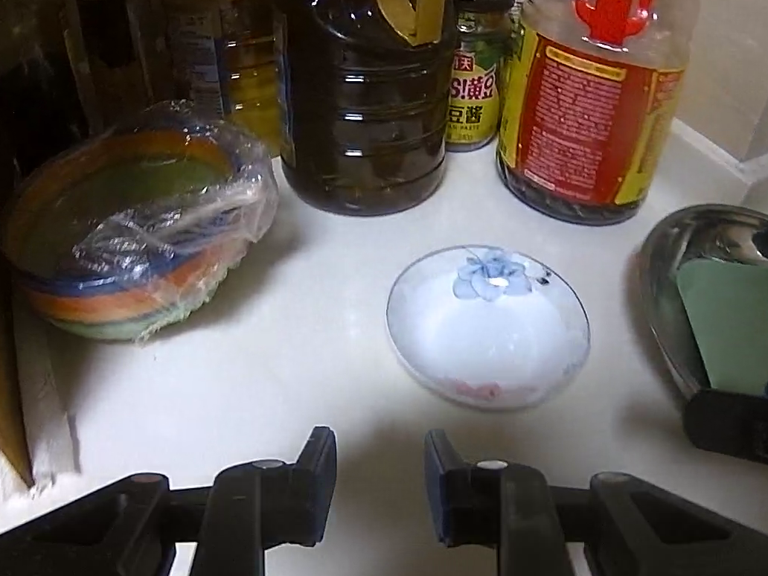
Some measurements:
- is the white floral plate at <485, 325> more than 40 mm across
- yes
- From the small jar, is the white floral plate at <485, 325> down or up in the frame?
- down
